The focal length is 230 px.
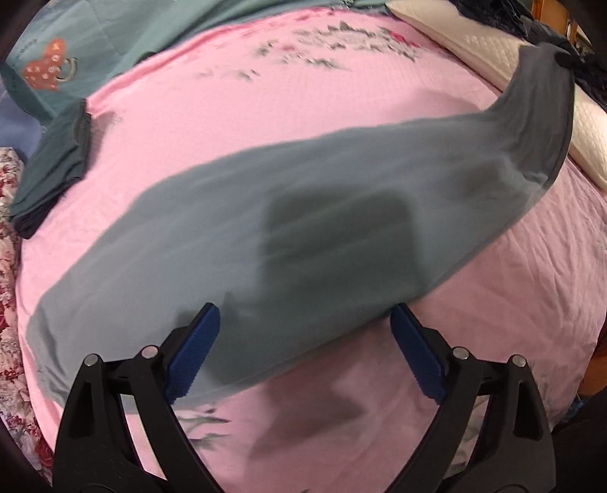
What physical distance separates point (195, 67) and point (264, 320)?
405 millimetres

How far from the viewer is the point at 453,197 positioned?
14.6 centimetres

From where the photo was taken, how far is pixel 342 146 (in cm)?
17.0

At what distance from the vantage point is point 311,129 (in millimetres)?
193

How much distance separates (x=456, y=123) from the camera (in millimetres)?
184

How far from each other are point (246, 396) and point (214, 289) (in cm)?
6.9

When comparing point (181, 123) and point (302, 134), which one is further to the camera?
point (181, 123)

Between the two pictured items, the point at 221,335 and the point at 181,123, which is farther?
the point at 181,123

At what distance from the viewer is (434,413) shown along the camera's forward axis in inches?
3.50

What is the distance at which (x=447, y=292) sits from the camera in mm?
121

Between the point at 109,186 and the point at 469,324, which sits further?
the point at 109,186

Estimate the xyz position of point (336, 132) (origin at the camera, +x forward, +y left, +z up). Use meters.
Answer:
(0.177, -0.027, 0.090)

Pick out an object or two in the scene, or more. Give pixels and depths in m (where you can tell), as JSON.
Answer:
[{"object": "pink bed sheet", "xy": [265, 113], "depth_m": 0.209}, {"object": "grey pants", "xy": [288, 227], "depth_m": 0.148}, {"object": "folded dark green garment", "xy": [52, 178]}]

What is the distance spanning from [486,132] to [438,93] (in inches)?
3.26

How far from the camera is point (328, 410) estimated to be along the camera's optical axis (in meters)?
0.102

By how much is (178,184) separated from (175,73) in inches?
11.82

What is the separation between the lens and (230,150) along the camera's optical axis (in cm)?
19.2

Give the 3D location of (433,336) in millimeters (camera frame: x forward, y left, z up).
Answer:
(78, -53, -38)
